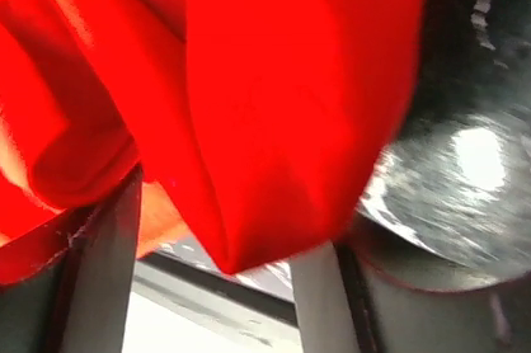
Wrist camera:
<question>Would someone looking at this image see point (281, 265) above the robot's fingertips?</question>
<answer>no</answer>
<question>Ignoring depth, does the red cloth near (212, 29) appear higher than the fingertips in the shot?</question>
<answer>yes</answer>
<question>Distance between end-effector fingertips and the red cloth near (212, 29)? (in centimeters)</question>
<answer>approx. 7.8 cm</answer>
